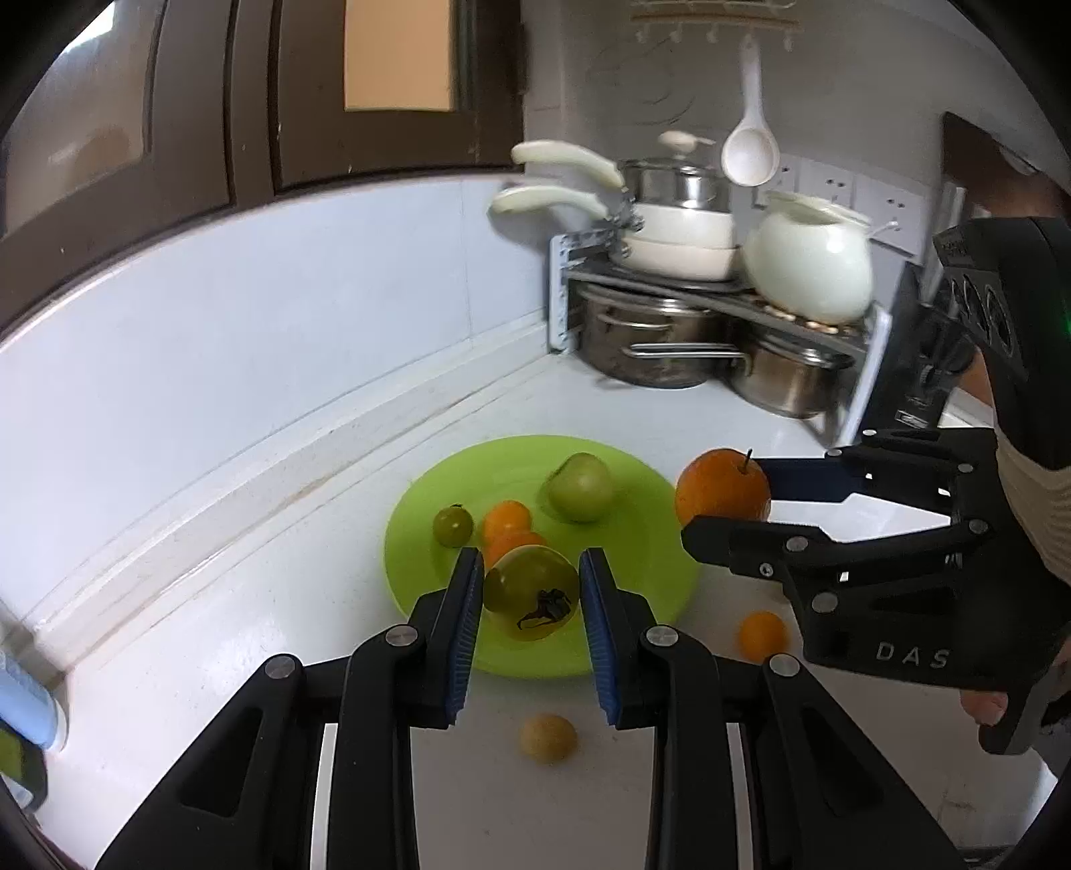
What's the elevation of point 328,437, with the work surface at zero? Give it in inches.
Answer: 1.6
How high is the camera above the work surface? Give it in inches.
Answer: 9.1
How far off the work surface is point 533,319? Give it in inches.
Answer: 2.1
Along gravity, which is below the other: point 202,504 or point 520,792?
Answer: point 520,792
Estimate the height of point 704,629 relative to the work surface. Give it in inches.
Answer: 0.0
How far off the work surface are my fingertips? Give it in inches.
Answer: 4.9
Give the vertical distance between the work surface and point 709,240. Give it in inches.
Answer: 7.3
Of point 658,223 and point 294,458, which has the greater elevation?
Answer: point 658,223
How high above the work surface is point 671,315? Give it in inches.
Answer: 3.9
